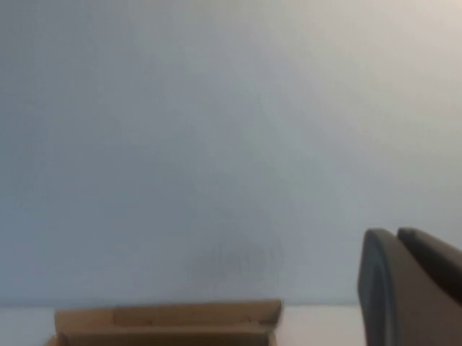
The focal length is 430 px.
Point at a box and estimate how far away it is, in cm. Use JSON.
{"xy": [199, 331], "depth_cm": 62.9}
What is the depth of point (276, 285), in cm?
86.4
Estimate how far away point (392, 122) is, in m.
0.738
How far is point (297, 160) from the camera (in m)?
0.779
